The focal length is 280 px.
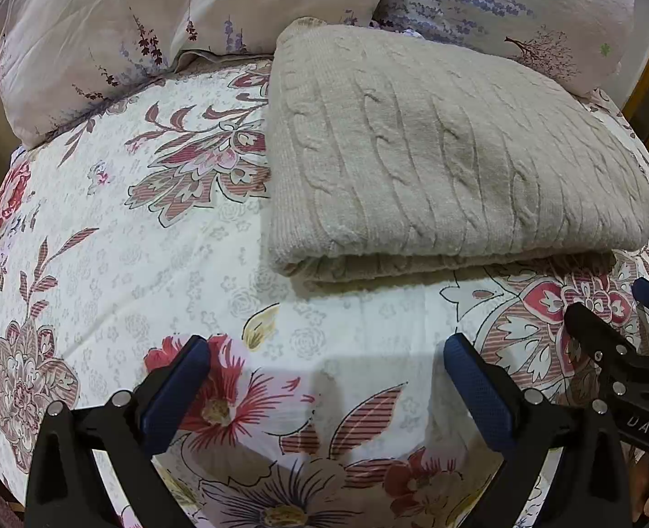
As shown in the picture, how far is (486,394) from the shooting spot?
68mm

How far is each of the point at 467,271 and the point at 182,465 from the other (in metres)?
0.15

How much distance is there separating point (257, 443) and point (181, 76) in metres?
0.33

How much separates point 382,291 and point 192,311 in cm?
8.3

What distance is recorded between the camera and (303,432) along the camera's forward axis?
9.1 centimetres

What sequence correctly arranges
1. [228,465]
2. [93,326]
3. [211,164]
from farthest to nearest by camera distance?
[211,164], [93,326], [228,465]

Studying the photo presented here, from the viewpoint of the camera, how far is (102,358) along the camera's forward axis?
0.10 meters

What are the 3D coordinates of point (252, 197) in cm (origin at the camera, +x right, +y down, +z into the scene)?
(-3.7, -3.4, 13.9)

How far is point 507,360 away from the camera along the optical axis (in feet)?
0.33

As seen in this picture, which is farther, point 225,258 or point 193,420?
point 225,258

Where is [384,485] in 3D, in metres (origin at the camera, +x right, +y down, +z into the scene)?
(0.022, 0.085, 0.080)

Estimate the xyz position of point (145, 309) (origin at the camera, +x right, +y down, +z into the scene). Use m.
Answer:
(-0.085, 0.021, 0.112)

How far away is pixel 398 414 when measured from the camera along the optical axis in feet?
0.31

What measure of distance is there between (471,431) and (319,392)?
0.07 meters

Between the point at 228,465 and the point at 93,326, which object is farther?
the point at 93,326

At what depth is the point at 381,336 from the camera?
0.11 m

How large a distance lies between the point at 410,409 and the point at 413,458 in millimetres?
21

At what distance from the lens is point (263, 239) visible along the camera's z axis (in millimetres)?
127

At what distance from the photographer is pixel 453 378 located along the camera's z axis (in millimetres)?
93

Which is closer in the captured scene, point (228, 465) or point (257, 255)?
point (228, 465)

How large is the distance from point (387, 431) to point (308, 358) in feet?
0.14

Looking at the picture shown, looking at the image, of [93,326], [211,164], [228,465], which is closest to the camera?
[228,465]

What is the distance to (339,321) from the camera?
110 millimetres
